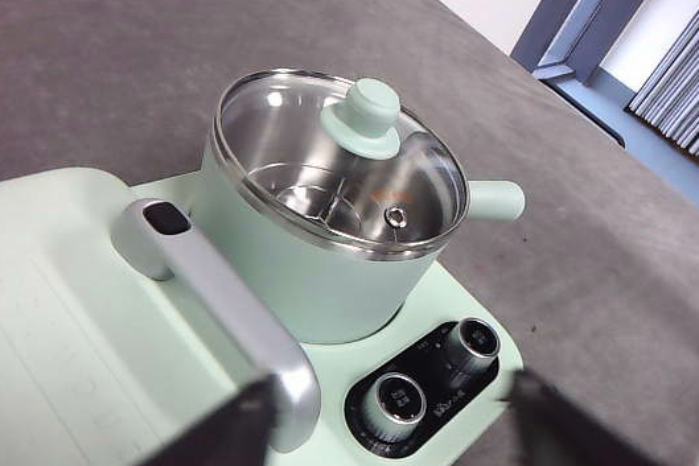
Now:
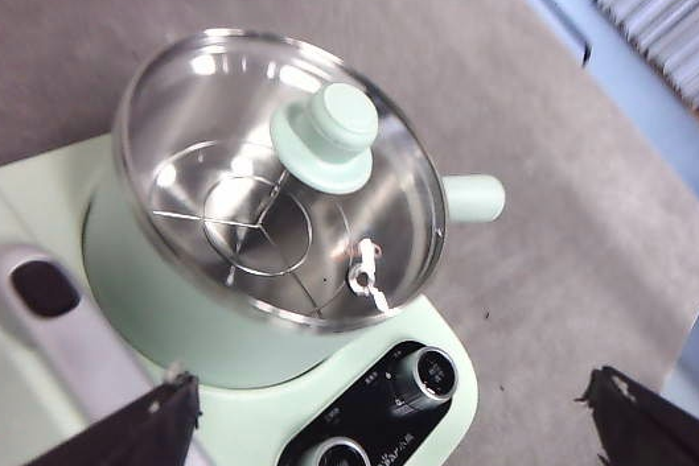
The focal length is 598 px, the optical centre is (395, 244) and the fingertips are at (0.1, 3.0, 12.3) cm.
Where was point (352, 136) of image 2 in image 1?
[380, 109]
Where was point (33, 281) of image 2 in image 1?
[158, 214]
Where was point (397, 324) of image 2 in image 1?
[441, 304]
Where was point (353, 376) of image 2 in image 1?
[407, 343]
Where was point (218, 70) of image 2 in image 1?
[283, 103]
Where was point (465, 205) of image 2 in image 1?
[487, 203]
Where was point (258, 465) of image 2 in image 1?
[330, 398]
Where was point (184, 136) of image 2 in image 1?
[262, 158]
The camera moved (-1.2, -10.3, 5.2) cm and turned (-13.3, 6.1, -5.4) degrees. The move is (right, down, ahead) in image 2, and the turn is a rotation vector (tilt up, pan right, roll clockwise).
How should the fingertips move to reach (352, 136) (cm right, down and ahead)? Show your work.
Match in image 1: (380, 109)
Lens distortion: small
With the camera's turn undone = (380, 109) rotated by (13.3, -6.1, 5.4) degrees = (333, -54)
Parallax in y = -54 - 136 = -190 px
Pixels from centre = -54 - 244 = -298 px
Depth = (focal length * move down - pixels from centre * move ahead) / parallax = (598 * (-10.3) - (-298) * 5.2) / (-190) = (-6159.4 - (-1549.6)) / (-190) = -4609.8 / (-190) = 24.3 cm
Right of the camera = (x - centre x) * depth / focal length = (352 - 395) * 24.3 / 598 = -1.7 cm
Down from the camera = (y - centre y) * depth / focal length = (136 - 244) * 24.3 / 598 = -4.4 cm
Offset = (right, down, depth) - fingertips = (-1.7, -4.4, 24.3) - (0.1, 3.0, 12.3) = (-1.8, -7.4, 12.0) cm
If I closed now, would that point be between the fingertips? no
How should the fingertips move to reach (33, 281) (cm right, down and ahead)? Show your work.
Match in image 1: (158, 214)
Lens distortion: small
With the camera's turn undone = (158, 214) rotated by (13.3, -6.1, 5.4) degrees = (79, 37)
Parallax in y = 37 - 281 = -244 px
Pixels from centre = 37 - 244 = -207 px
Depth = (focal length * move down - pixels from centre * move ahead) / parallax = (598 * (-10.3) - (-207) * 5.2) / (-244) = (-6159.4 - (-1076.4)) / (-244) = -5083 / (-244) = 20.8 cm
Right of the camera = (x - centre x) * depth / focal length = (33 - 395) * 20.8 / 598 = -12.6 cm
Down from the camera = (y - centre y) * depth / focal length = (281 - 244) * 20.8 / 598 = 1.3 cm
Offset = (right, down, depth) - fingertips = (-12.6, 1.3, 20.8) - (0.1, 3.0, 12.3) = (-12.7, -1.7, 8.5) cm
If I closed now, would that point be between the fingertips? no
